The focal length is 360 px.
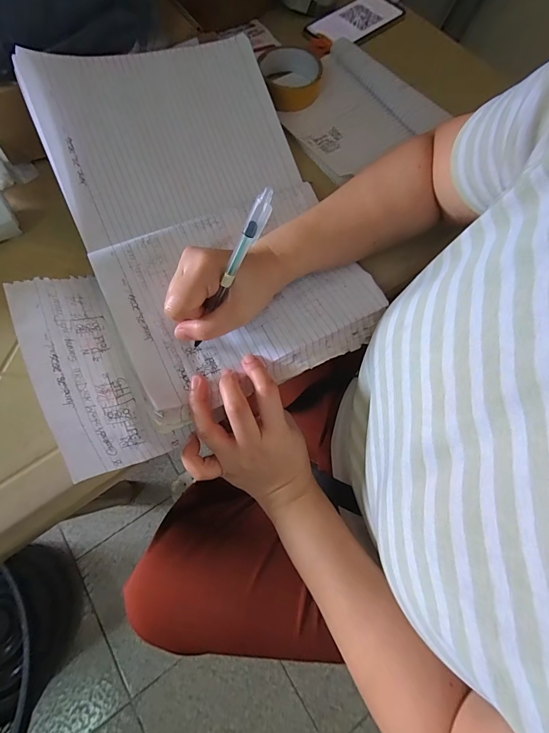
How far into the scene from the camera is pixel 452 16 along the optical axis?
0.965m

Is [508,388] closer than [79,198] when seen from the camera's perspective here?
Yes

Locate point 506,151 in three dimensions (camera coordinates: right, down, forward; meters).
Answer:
(0.153, -0.145, 0.242)

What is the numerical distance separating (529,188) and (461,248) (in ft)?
0.168

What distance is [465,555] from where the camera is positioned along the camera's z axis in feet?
0.697

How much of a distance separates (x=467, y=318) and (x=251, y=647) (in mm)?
444

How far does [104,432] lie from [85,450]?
25 mm

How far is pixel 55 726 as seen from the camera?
0.770 meters

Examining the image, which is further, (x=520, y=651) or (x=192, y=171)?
(x=192, y=171)

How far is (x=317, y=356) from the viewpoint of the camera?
342 millimetres

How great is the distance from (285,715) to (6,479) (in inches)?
34.11

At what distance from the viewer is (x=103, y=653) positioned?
2.689ft

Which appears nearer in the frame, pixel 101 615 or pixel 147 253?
pixel 147 253

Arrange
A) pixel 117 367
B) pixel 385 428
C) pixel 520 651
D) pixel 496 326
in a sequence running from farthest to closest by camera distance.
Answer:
pixel 117 367 > pixel 385 428 > pixel 496 326 > pixel 520 651

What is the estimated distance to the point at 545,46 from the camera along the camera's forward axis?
115.3 centimetres

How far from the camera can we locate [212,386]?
326 millimetres

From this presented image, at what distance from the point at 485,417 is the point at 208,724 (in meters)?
0.949

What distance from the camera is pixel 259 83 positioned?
376 millimetres

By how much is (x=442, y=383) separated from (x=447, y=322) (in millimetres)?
40

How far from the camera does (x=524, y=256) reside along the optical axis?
0.209 meters

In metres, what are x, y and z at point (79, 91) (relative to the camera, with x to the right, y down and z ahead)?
(-0.189, -0.267, 0.309)

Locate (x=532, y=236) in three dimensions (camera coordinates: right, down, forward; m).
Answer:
(0.141, -0.074, 0.208)

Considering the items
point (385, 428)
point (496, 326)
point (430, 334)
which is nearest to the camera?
point (496, 326)
